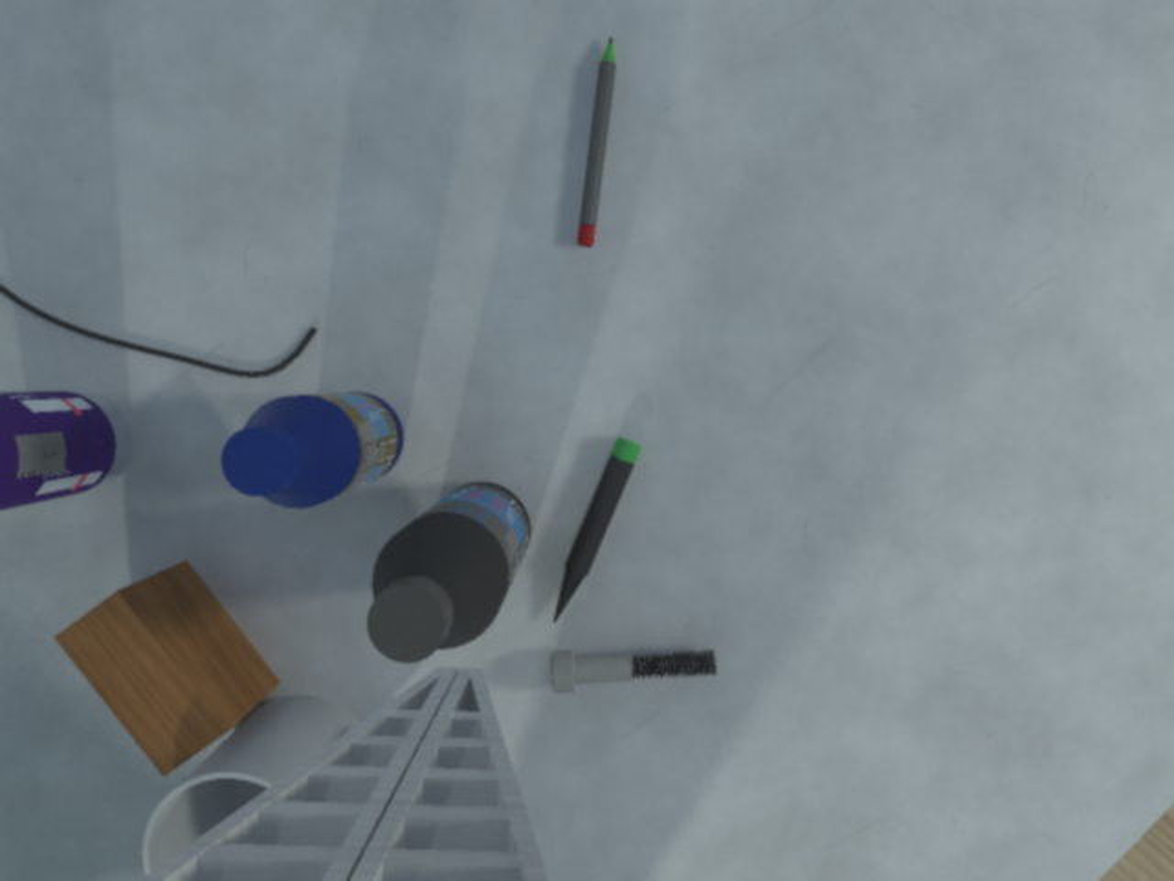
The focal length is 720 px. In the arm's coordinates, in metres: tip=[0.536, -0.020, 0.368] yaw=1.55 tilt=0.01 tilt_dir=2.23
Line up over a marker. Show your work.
Marker: at (597, 518)
Spot straight below the gripper: (550, 496)
Offset right in the image ~ 0.029 m
Offset up in the image ~ -0.009 m
Image right, in the arm's axes = (cos(yaw), sin(yaw)) = (cos(1.55), sin(1.55)) = (0.021, 1.000)
Image up, in the arm's axes = (-sin(yaw), cos(yaw)) = (-1.000, 0.021)
Move = offset right * image right + offset up * image up = 0.029 * (0.021, 1.000) + (-0.009) * (-1.000, 0.021) = (0.010, 0.029) m
Target = tip + move = (0.536, -0.020) + (0.010, 0.029) = (0.546, 0.009) m
Distance to move = sqrt(0.010**2 + 0.029**2) = 0.031 m
Lined up before the move (within 0.02 m)? 0.031 >= 0.02, so no
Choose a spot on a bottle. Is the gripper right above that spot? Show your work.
Bottle: at (448, 573)
Spot straight below the gripper: (550, 496)
Offset right in the image ~ -0.031 m
Offset up in the image ~ -0.008 m
Image right, in the arm's axes = (cos(yaw), sin(yaw)) = (cos(1.55), sin(1.55)) = (0.021, 1.000)
Image up, in the arm's axes = (-sin(yaw), cos(yaw)) = (-1.000, 0.021)
Move = offset right * image right + offset up * image up = -0.031 * (0.021, 1.000) + (-0.008) * (-1.000, 0.021) = (0.007, -0.031) m
Target = tip + move = (0.536, -0.020) + (0.007, -0.031) = (0.543, -0.051) m
Distance to move = sqrt(0.007**2 + (-0.031)**2) = 0.032 m
Lined up (within 0.02 m)? 0.032 >= 0.02, so no
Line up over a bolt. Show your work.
Bolt: at (624, 667)
Spot straight below the gripper: (550, 496)
Offset right in the image ~ 0.046 m
Offset up in the image ~ -0.097 m
Image right, in the arm's axes = (cos(yaw), sin(yaw)) = (cos(1.55), sin(1.55)) = (0.021, 1.000)
Image up, in the arm's axes = (-sin(yaw), cos(yaw)) = (-1.000, 0.021)
Move = offset right * image right + offset up * image up = 0.046 * (0.021, 1.000) + (-0.097) * (-1.000, 0.021) = (0.098, 0.044) m
Target = tip + move = (0.536, -0.020) + (0.098, 0.044) = (0.634, 0.024) m
Distance to move = sqrt(0.098**2 + 0.044**2) = 0.107 m
Lined up before the move (within 0.02 m)? 0.107 >= 0.02, so no
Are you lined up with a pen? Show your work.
Pen: at (597, 147)
Spot straight below the gripper: (550, 496)
Offset right in the image ~ 0.027 m
Offset up in the image ~ 0.203 m
Image right, in the arm's axes = (cos(yaw), sin(yaw)) = (cos(1.55), sin(1.55)) = (0.021, 1.000)
Image up, in the arm's axes = (-sin(yaw), cos(yaw)) = (-1.000, 0.021)
Move = offset right * image right + offset up * image up = 0.027 * (0.021, 1.000) + 0.203 * (-1.000, 0.021) = (-0.202, 0.031) m
Target = tip + move = (0.536, -0.020) + (-0.202, 0.031) = (0.334, 0.011) m
Distance to move = sqrt((-0.202)**2 + 0.031**2) = 0.204 m
Lined up (within 0.02 m)? 0.204 >= 0.02, so no
